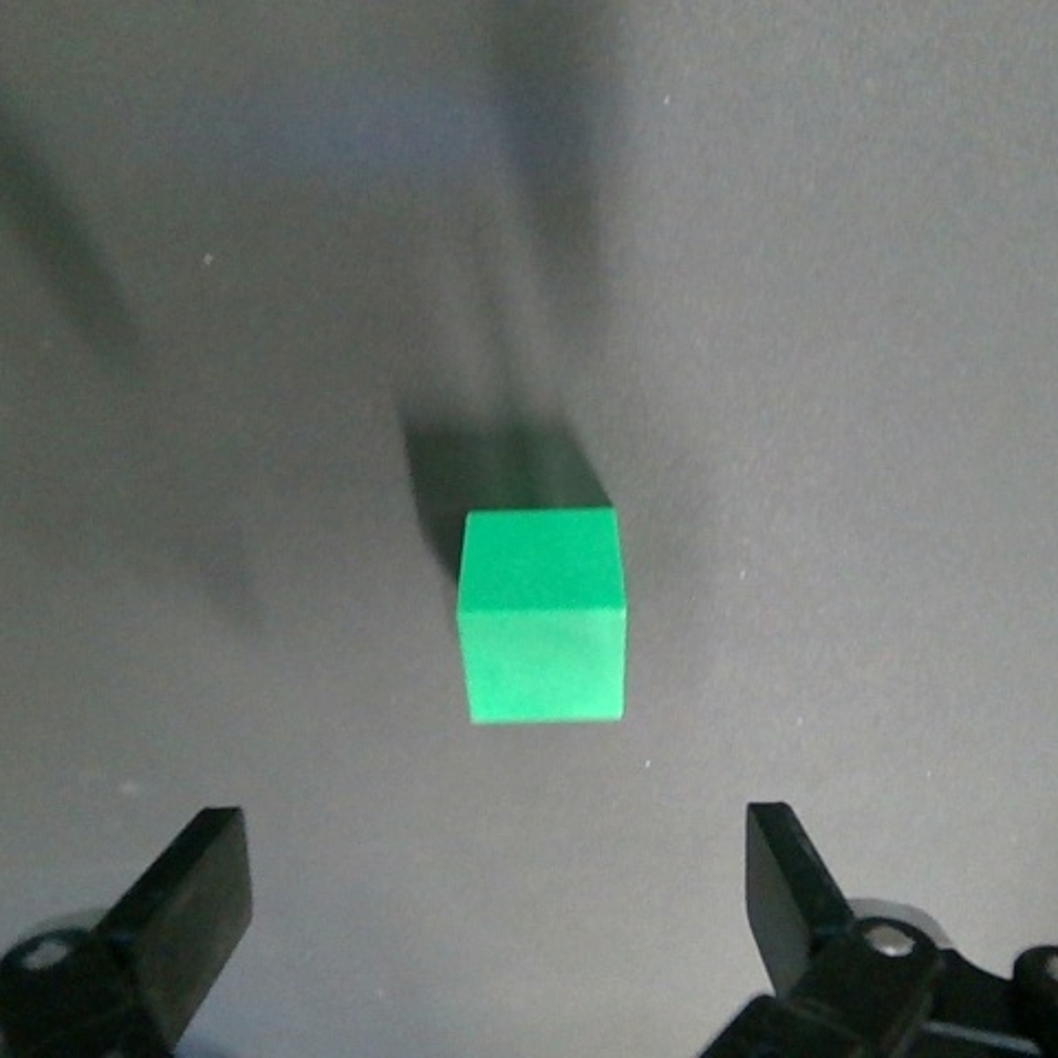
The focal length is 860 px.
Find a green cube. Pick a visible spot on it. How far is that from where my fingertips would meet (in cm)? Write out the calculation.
Where the fingertips would meet: pixel (499, 861), depth ≈ 16.4 cm
Green cube: pixel (538, 574), depth ≈ 18.3 cm
Ahead = object depth − fingertip depth = 18.3 − 16.4 = 1.9 cm
Right of the fingertips ≈ 0.7 cm
Down from the fingertips ≈ -5.5 cm
Total distance = √(ahead² + right² + down²) = √(1.9² + 0.7² + (-5.5)²) = 5.9 cm
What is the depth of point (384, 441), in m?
0.19
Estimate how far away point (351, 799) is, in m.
0.27
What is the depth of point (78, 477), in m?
0.19
